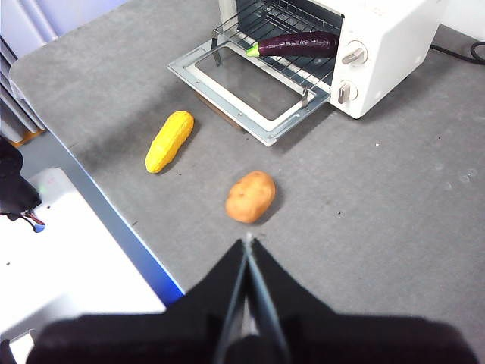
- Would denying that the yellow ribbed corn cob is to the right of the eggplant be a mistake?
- No.
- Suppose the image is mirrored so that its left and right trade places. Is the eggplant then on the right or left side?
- Left.
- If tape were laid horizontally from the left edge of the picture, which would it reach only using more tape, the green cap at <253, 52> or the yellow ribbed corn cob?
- The green cap.
